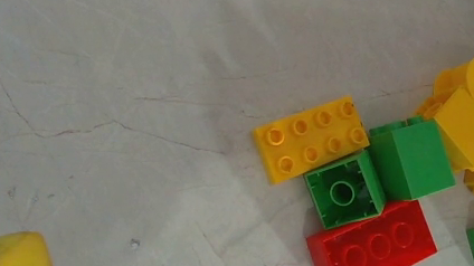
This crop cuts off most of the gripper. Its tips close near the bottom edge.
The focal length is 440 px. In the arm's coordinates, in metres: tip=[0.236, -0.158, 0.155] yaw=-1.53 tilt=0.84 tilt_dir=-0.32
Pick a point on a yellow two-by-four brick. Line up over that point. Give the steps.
Yellow two-by-four brick: at (311, 140)
Spot straight below the gripper: (166, 243)
Offset right in the picture ~ 0.074 m
Offset up in the picture ~ 0.053 m
Picture right, in the arm's axes = (cos(yaw), sin(yaw)) = (cos(-1.53), sin(-1.53)) = (0.041, -0.999)
Picture up, in the arm's axes = (-sin(yaw), cos(yaw)) = (0.999, 0.041)
Move = offset right * picture right + offset up * picture up = 0.074 * (0.041, -0.999) + 0.053 * (0.999, 0.041) = (0.056, -0.072) m
New position = tip + move = (0.236, -0.158) + (0.056, -0.072) = (0.292, -0.230) m
Distance to move = sqrt(0.056**2 + (-0.072)**2) = 0.091 m
Lined up to begin with (within 0.02 m)? 0.091 >= 0.02, so no
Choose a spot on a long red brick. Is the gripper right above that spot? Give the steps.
Long red brick: at (371, 247)
Spot straight below the gripper: (166, 243)
Offset right in the picture ~ 0.101 m
Offset up in the picture ~ -0.003 m
Picture right, in the arm's axes = (cos(yaw), sin(yaw)) = (cos(-1.53), sin(-1.53)) = (0.041, -0.999)
Picture up, in the arm's axes = (-sin(yaw), cos(yaw)) = (0.999, 0.041)
Move = offset right * picture right + offset up * picture up = 0.101 * (0.041, -0.999) + (-0.003) * (0.999, 0.041) = (0.001, -0.101) m
New position = tip + move = (0.236, -0.158) + (0.001, -0.101) = (0.237, -0.259) m
Distance to move = sqrt(0.001**2 + (-0.101)**2) = 0.101 m
Lined up (within 0.02 m)? 0.101 >= 0.02, so no
